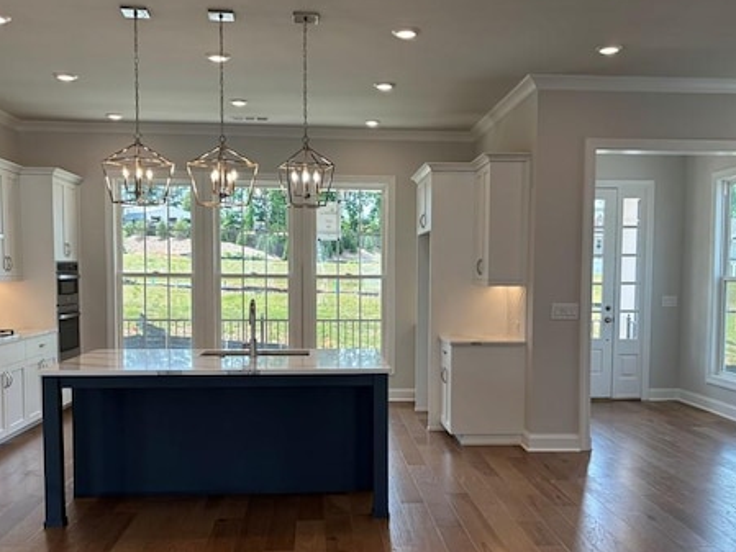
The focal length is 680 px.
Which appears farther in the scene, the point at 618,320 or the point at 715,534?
the point at 618,320

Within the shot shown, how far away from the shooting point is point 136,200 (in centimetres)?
395

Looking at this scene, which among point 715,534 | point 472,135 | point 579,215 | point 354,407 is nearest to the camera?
point 715,534

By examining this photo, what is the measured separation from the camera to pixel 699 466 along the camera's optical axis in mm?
4876

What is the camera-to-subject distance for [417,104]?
617 cm

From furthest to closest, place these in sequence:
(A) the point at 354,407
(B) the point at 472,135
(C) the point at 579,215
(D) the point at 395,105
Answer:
(B) the point at 472,135, (D) the point at 395,105, (C) the point at 579,215, (A) the point at 354,407

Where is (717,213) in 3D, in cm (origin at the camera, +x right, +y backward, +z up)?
(355, -686, 63)

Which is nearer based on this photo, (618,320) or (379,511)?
(379,511)

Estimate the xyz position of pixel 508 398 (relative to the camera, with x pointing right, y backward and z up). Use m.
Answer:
(1.16, -5.48, -1.01)

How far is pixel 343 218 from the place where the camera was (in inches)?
292

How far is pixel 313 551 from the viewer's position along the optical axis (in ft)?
11.1

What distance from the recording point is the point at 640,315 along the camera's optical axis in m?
7.39

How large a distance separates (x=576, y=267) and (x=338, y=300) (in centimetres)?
290

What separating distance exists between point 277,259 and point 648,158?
4141 mm

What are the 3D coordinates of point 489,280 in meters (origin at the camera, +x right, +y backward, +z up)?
(1.00, -5.56, -0.04)

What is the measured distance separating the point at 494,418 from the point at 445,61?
280cm

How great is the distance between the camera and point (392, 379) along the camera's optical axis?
24.7ft

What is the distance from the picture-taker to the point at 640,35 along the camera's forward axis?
170 inches

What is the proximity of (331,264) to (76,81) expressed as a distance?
9.99ft

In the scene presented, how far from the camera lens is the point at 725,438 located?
18.8ft

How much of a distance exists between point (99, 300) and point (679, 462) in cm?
568

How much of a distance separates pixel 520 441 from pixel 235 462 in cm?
246

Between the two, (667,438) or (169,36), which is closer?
(169,36)
